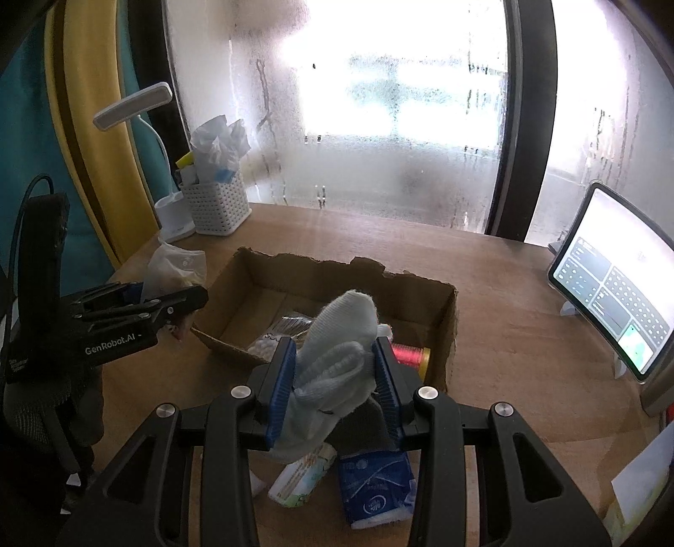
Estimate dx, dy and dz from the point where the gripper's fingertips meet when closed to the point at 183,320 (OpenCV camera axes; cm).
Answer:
(-11.3, -0.3, 3.8)

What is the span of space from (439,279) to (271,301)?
0.737 ft

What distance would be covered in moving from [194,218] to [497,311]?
0.528 metres

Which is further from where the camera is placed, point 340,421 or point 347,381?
point 340,421

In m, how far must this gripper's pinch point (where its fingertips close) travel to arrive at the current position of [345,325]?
0.025

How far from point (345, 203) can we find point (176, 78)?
55.1 cm

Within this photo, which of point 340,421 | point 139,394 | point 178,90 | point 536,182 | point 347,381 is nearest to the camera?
point 347,381

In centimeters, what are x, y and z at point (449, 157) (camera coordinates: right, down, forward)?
(20.4, -21.0, 39.7)

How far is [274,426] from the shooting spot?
0.067m

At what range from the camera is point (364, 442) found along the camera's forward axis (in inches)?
6.96

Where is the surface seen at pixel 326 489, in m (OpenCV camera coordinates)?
(-0.007, 0.183, 0.166)

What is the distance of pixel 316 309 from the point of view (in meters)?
0.308

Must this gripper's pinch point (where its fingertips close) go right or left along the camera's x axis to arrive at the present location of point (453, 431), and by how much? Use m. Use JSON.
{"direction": "right", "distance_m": 0.031}

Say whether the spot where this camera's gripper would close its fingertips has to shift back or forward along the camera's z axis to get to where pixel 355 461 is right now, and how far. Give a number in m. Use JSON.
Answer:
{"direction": "forward", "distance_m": 0.042}

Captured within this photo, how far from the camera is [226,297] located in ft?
0.958

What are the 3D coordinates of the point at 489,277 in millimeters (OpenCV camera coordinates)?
(222, 2, 327)

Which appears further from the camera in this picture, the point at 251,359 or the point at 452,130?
the point at 452,130

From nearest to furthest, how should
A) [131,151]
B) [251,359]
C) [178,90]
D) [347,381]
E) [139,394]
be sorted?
[347,381] < [251,359] < [139,394] < [131,151] < [178,90]

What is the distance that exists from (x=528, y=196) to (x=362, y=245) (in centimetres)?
30.7

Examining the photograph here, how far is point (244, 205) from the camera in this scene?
47.6cm

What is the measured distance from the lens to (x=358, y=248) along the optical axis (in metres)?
0.397

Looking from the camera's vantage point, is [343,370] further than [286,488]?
No

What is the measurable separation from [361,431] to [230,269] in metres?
0.226

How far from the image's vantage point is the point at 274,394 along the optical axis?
7.4 cm

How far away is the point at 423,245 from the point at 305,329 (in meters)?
0.241

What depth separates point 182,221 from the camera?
47.4 centimetres

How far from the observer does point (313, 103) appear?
0.403 m
